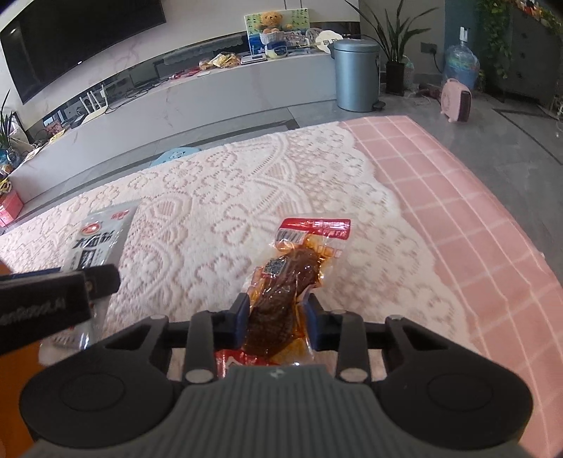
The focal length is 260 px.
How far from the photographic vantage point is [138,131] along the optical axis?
132.4cm

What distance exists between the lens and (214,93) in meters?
1.274

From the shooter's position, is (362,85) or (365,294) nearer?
(365,294)

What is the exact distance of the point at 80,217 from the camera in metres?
0.320

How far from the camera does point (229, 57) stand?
4.117 ft

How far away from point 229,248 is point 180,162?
0.199 metres

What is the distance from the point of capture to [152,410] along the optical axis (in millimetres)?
41

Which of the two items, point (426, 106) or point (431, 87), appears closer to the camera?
point (426, 106)

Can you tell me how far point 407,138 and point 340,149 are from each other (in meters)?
0.108

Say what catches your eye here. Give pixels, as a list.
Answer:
- clear meat pack (281, 292)

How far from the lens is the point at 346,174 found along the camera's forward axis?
28.7 centimetres

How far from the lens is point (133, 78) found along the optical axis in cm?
129.0

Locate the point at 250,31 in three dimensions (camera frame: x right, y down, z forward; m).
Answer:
(-0.161, -1.225, 1.212)

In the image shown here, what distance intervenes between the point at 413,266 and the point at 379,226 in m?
0.051

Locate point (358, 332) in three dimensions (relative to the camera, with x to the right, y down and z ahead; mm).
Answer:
(26, 31, 80)

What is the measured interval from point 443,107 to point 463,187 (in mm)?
1412

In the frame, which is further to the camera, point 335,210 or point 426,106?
point 426,106

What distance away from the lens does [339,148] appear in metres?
0.322
